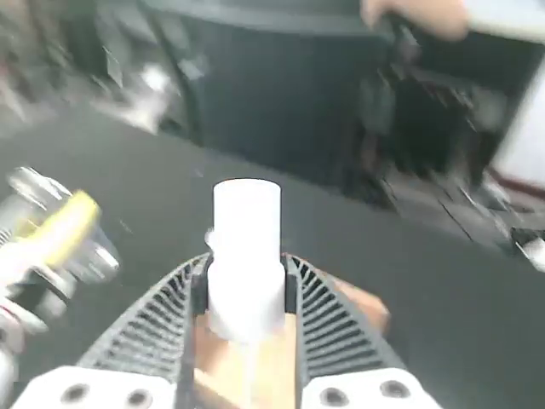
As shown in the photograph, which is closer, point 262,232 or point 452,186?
point 262,232

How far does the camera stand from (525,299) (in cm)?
43.4

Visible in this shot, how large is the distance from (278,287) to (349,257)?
0.375 meters

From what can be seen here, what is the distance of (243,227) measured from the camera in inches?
4.64

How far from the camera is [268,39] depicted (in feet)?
2.141

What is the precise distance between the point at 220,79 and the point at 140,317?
0.696 metres

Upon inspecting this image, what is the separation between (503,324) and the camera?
1.356ft

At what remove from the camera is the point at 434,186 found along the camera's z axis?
1.676m

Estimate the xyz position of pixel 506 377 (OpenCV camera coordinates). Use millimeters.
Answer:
(231, 171, 373)

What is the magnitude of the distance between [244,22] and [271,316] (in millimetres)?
628

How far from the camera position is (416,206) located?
5.215 ft

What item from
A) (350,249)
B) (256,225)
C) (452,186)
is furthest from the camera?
(452,186)

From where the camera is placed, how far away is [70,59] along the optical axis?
2.035 metres

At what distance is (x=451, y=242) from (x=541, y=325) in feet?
0.425

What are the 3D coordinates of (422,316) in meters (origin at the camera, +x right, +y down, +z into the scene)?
(0.170, 0.126, 0.423)

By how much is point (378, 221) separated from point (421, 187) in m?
1.261

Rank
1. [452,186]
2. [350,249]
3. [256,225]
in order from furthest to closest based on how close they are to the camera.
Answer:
[452,186] → [350,249] → [256,225]

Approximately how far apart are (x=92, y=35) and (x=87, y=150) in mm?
1661

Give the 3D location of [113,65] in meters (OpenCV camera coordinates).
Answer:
(-0.845, -0.746, 2.143)

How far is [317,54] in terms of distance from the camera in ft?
2.119

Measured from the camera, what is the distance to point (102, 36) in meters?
2.088

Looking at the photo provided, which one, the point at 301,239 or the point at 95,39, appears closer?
the point at 301,239

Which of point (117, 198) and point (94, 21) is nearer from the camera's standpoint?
point (117, 198)
